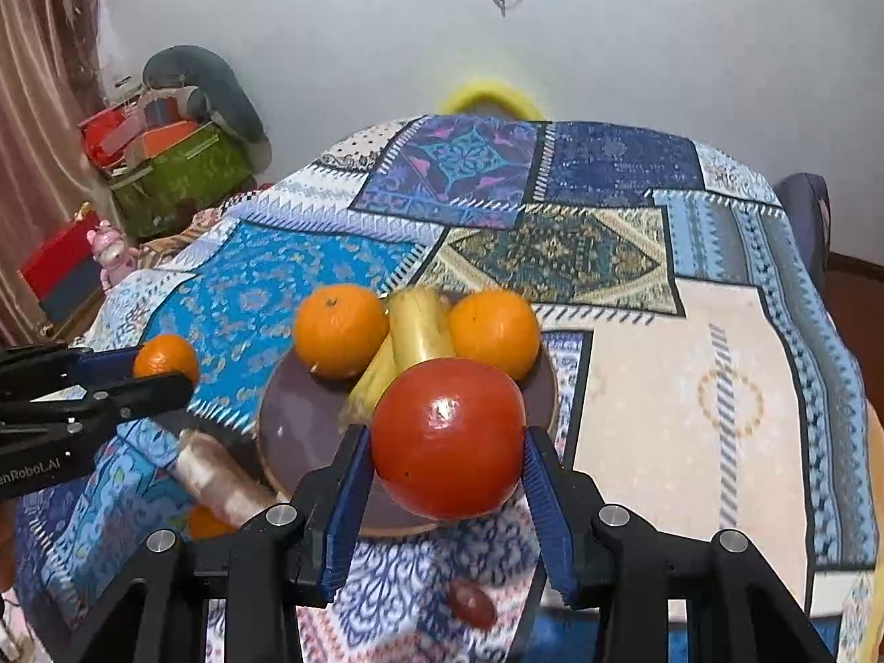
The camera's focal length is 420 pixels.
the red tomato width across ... 42 mm.
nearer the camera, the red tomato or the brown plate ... The red tomato.
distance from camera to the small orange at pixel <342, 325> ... 260 mm.
